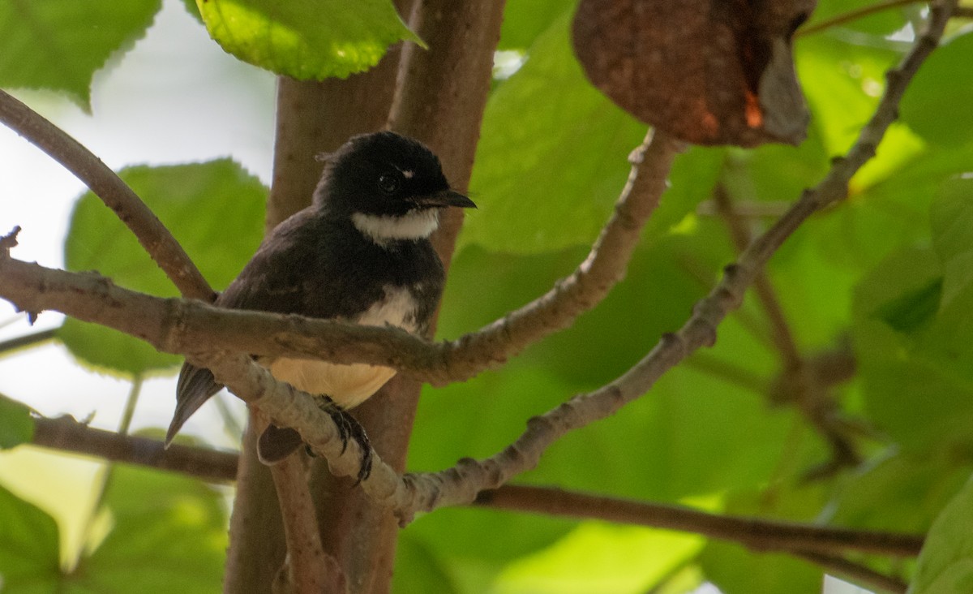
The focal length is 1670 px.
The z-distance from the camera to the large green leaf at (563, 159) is 53.6 cm.
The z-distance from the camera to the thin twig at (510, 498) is 56.8 cm.
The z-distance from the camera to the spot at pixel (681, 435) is 69.6 cm.
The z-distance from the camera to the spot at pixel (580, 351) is 61.2 cm.
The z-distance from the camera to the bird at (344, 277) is 55.4 cm.
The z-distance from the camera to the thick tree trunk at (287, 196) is 54.5 cm.
